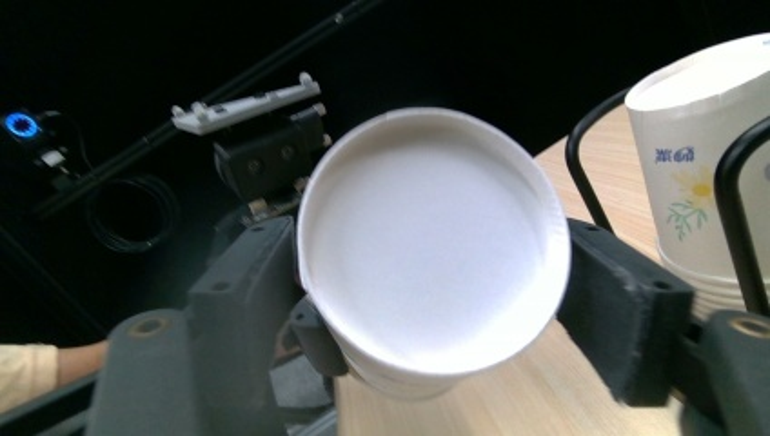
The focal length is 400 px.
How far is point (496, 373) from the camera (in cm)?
26.2
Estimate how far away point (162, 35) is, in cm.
94.1
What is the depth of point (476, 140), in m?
0.084
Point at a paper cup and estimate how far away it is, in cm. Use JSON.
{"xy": [434, 231], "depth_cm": 8.3}
